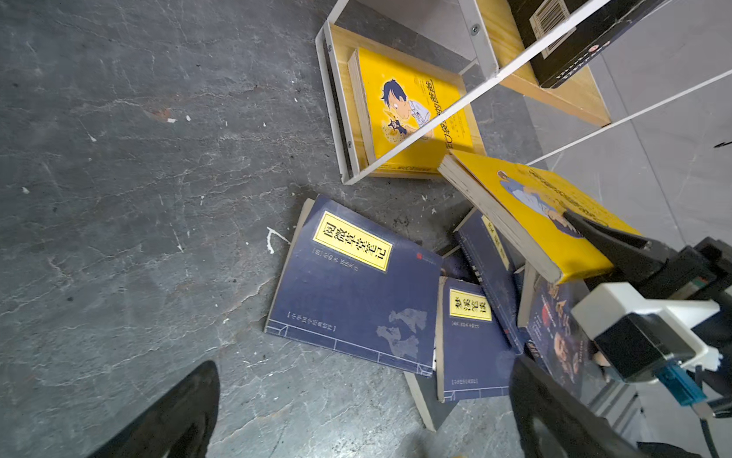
> Give the pixel coordinates of the held yellow book.
column 533, row 216
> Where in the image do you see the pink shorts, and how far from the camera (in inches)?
I can't spot any pink shorts.
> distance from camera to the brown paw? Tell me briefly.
I don't see a brown paw.
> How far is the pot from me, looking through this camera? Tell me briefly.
No pot in view, so I can't say.
